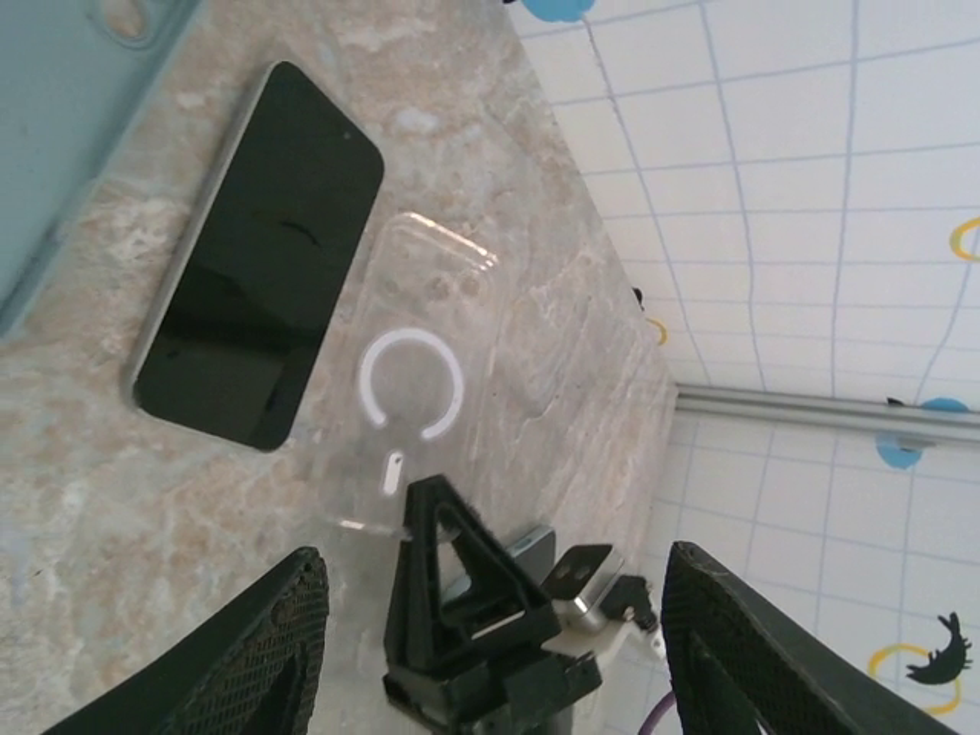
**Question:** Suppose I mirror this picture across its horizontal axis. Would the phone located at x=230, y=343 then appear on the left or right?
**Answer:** left

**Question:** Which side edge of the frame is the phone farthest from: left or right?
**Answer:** right

